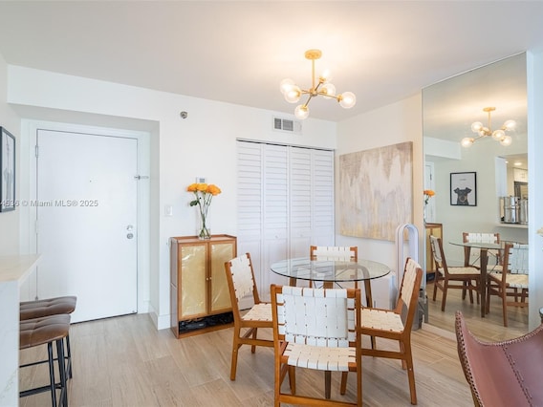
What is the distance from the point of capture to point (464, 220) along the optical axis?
2.79 m

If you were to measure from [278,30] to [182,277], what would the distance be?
92.2 inches

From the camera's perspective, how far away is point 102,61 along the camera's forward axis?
259 cm

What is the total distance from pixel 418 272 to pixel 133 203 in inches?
123

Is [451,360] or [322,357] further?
[451,360]

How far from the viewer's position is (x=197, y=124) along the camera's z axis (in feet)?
11.4

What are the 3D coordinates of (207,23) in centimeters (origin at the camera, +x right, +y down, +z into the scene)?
(-42, -119, 203)

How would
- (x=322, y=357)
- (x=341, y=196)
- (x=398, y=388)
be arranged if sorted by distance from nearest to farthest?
(x=322, y=357)
(x=398, y=388)
(x=341, y=196)

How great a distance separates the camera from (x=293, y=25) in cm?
201

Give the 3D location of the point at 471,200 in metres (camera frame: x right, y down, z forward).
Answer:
(1.86, -0.03, 2.76)

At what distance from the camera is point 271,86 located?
122 inches

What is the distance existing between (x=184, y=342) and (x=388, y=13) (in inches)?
123

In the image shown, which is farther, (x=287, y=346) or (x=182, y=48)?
(x=182, y=48)

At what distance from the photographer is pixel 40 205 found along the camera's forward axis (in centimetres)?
324

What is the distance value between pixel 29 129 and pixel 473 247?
4492mm

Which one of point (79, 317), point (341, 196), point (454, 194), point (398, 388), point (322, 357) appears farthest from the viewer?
point (341, 196)

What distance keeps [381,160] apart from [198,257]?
243 centimetres

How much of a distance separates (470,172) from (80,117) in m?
3.78

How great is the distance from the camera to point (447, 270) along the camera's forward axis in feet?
9.71

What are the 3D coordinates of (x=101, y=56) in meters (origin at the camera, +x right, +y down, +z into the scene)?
(-1.37, -1.19, 2.51)

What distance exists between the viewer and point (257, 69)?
269 centimetres

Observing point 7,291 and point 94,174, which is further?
point 94,174

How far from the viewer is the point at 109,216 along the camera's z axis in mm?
3523
